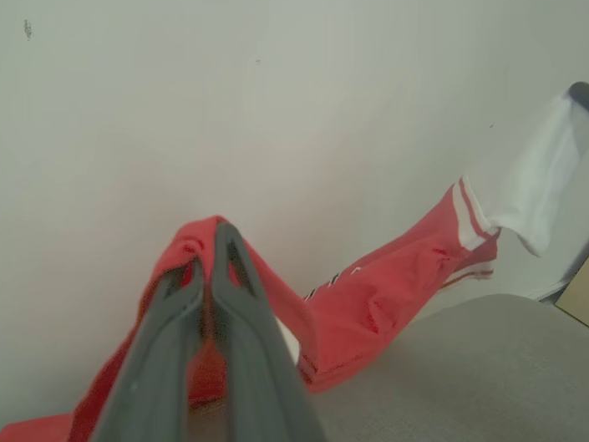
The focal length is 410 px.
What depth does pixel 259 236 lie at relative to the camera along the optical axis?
0.397 meters

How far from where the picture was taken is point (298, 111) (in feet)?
1.179

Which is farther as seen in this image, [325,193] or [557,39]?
[557,39]

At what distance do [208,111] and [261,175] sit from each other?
83mm

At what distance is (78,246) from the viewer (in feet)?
0.901

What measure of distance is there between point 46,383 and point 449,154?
515mm

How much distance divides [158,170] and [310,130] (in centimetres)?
15.0

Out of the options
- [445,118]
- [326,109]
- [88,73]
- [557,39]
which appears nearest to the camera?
[88,73]

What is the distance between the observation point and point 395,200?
520 millimetres

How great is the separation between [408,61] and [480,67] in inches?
5.06

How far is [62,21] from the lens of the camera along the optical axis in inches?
8.30

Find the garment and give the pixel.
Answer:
(378,292)

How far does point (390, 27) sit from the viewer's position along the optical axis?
15.28 inches

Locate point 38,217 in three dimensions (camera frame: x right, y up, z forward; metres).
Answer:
(-0.173, 0.003, 0.246)

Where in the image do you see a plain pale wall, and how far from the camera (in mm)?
[2, 115], 208 mm

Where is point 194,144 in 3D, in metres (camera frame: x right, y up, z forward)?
(-0.077, 0.059, 0.305)

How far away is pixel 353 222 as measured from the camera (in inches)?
19.08

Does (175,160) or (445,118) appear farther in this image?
(445,118)

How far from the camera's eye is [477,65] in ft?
1.638

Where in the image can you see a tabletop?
(504, 409)
